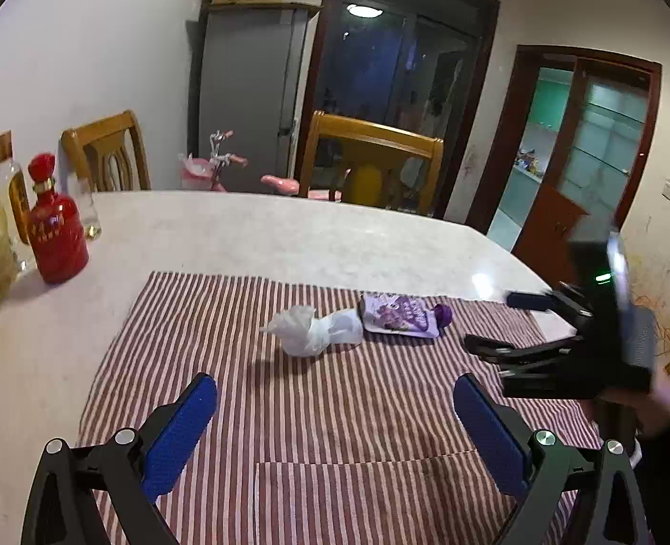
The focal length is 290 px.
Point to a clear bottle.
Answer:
[13, 189]

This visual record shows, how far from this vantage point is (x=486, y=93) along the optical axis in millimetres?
2089

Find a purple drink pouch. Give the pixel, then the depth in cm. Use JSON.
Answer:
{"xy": [400, 315], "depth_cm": 34.9}

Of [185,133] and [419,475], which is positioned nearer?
[419,475]

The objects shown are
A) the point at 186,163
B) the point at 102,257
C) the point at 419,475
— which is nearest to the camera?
the point at 419,475

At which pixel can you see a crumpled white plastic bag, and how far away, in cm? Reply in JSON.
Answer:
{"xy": [314, 332], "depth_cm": 28.8}

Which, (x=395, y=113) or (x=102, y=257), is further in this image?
(x=395, y=113)

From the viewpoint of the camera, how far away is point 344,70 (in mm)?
2077

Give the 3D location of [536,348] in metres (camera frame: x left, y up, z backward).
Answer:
(-0.147, -0.053, -0.171)

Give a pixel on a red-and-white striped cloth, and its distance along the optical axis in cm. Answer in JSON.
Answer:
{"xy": [288, 422], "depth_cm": 23.2}

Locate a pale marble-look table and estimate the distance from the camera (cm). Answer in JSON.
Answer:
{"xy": [288, 227], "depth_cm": 53.3}

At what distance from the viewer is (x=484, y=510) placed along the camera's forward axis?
0.17 metres

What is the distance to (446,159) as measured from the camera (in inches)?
102.08

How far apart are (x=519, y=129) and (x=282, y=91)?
90.15 inches

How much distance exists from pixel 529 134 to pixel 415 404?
4908 mm

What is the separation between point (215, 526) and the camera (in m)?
0.14

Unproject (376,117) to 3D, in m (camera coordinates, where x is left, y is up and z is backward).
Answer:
(-0.374, 1.416, -2.388)

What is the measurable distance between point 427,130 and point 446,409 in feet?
9.26

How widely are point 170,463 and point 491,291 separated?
0.54 meters

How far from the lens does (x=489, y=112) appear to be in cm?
219.6

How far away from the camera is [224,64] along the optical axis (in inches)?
50.10

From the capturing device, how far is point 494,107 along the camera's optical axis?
2159 mm

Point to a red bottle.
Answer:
[55, 227]
